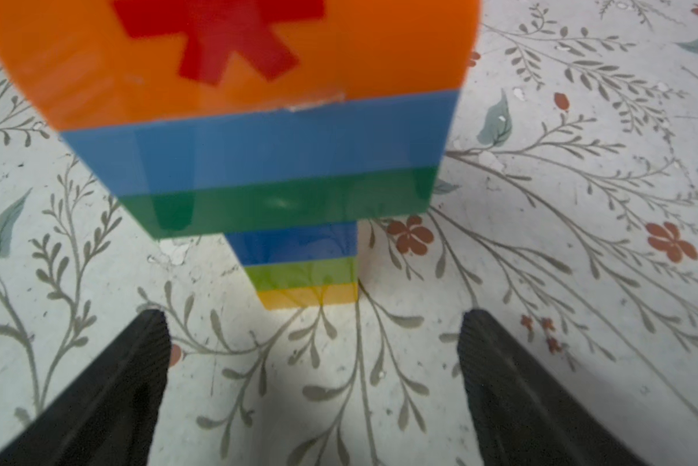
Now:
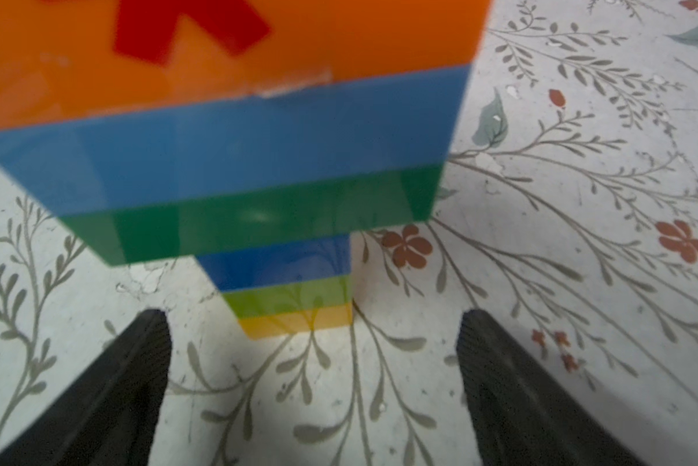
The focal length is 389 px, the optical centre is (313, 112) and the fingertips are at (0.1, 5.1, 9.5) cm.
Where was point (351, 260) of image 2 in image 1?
[358, 245]
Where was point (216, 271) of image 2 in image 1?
[239, 247]
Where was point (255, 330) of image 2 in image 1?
[270, 302]
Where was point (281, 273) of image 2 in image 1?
[295, 253]
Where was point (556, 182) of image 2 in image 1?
[554, 182]
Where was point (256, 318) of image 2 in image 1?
[271, 292]
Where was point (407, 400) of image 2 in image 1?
[404, 369]
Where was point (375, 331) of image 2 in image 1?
[378, 309]
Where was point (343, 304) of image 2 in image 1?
[350, 283]
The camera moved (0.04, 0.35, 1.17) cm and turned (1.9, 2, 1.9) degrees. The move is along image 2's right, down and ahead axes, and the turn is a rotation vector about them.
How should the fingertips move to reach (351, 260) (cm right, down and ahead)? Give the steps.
Same point in image 1: (358, 245)
Lens distortion: small
Corrected for the turn = (358, 245) rotated by (-1.9, -2, -1.9) degrees = (349, 258)
Shift in x = 349 - 351 = -2 px, too small to triangulate
Depth: about 13.1 cm
Right of the camera: about 1.3 cm
Down from the camera: about 4.7 cm
From the fingertips = (right, down, depth) - fingertips = (1.3, 4.7, 13.1) - (0.1, 5.1, 9.5) = (1.2, -0.4, 3.6) cm
Would the fingertips close on that exact spot? no
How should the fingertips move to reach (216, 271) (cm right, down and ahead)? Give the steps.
Same point in image 1: (239, 247)
Lens distortion: small, but non-square pixels can throw off triangulation
Depth: about 8.2 cm
Right of the camera: about -2.0 cm
Down from the camera: about 3.1 cm
From the fingertips = (right, down, depth) - fingertips = (-2.0, 3.1, 8.2) - (0.1, 5.1, 9.5) = (-2.1, -2.0, -1.3) cm
Would the fingertips close on that exact spot? no
